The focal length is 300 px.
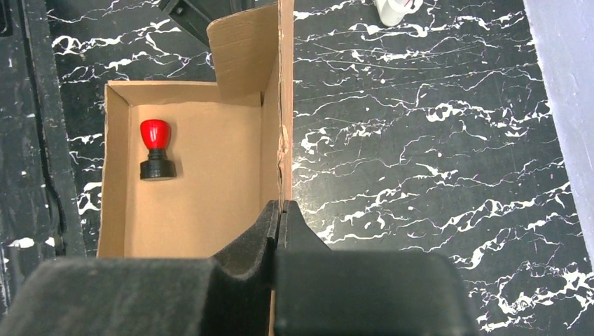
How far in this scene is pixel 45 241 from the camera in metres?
0.393

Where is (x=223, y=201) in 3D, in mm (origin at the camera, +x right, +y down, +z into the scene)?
(-99, 40, 407)

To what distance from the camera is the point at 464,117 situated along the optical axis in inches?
17.81

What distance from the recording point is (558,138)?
46.3 centimetres

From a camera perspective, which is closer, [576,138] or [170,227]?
[170,227]

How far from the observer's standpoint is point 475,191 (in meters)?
0.445

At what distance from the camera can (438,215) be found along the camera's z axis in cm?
43.8

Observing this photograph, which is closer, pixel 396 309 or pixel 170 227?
pixel 396 309

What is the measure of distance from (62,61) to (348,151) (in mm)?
412

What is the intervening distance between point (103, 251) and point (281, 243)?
1.145ft

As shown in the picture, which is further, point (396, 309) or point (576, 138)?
point (576, 138)

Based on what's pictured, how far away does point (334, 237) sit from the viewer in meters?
0.423

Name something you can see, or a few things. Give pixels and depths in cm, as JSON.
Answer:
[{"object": "tray", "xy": [203, 189], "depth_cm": 40.6}]

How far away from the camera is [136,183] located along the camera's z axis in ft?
1.307

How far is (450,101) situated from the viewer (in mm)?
452

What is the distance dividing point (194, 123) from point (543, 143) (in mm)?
521

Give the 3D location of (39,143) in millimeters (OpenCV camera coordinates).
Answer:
(-346, -38, 402)

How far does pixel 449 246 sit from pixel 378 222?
0.111 metres
